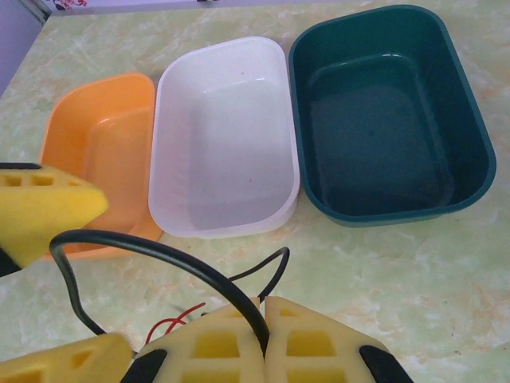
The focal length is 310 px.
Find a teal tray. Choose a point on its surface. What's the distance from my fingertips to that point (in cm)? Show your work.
Where the fingertips would meet: at (263, 313), depth ~ 9.3 cm
Teal tray: at (395, 148), depth ~ 34.7 cm
Ahead = object depth - fingertip depth = 34.7 - 9.3 = 25.4 cm
Right of the fingertips ~ 15.4 cm
Down from the fingertips ~ -8.6 cm
Total distance = sqrt(ahead**2 + right**2 + down**2) = sqrt(25.4**2 + 15.4**2 + (-8.6)**2) = 30.9 cm
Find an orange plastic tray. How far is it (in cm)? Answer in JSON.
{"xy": [98, 140], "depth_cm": 46.8}
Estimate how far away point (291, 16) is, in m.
0.467
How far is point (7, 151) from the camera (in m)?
0.519
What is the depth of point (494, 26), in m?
0.376
